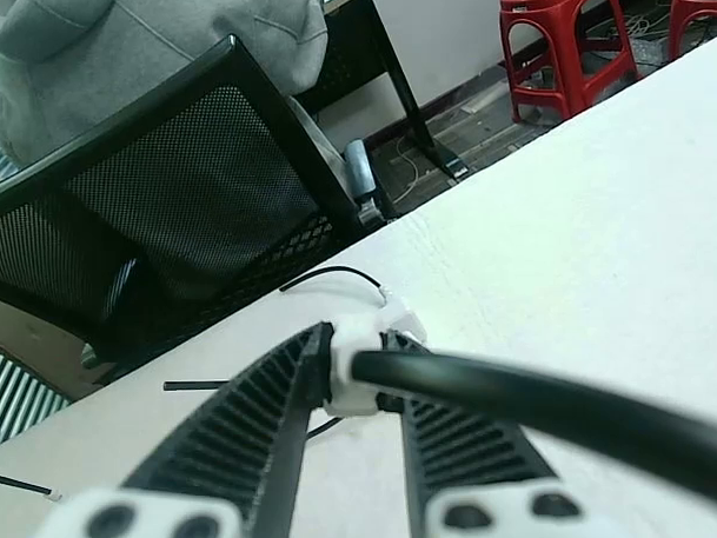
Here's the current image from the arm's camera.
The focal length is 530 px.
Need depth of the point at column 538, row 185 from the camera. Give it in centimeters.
45.7cm or so.

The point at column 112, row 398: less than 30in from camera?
yes

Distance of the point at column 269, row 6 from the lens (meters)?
It's roughly 0.719m from the lens.

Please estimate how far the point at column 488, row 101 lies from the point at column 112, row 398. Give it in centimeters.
Around 208.3cm.

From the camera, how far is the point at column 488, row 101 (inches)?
Estimated at 88.5in.

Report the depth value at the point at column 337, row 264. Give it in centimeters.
About 50.5cm.

